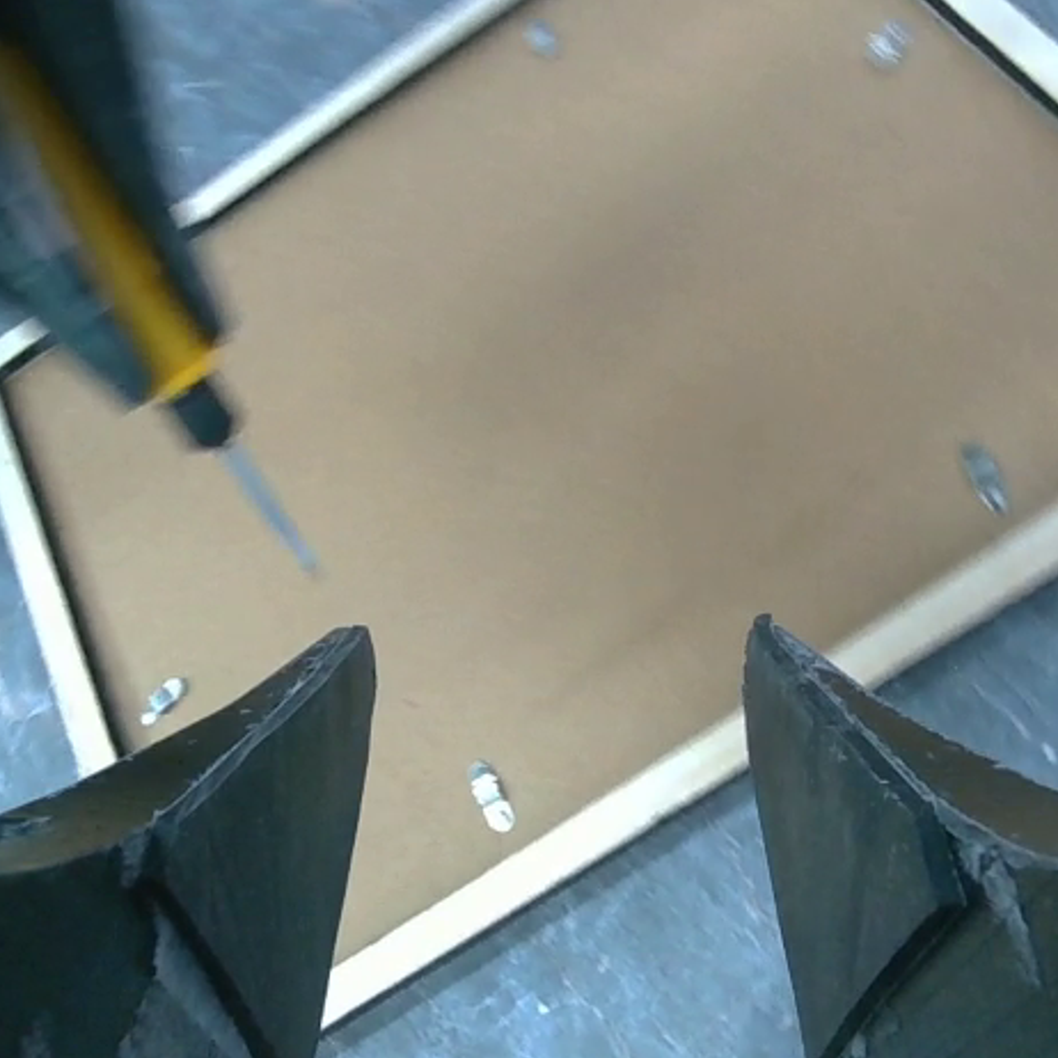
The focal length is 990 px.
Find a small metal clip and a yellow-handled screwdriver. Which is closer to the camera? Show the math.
Small metal clip: pixel (488, 793), depth ~ 33.0 cm
Yellow-handled screwdriver: pixel (117, 255), depth ~ 18.5 cm
Compare the depths: 18.5 < 33.0
Closer: yellow-handled screwdriver
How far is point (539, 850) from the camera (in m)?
0.31
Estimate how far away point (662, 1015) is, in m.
0.30
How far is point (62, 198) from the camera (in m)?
0.17
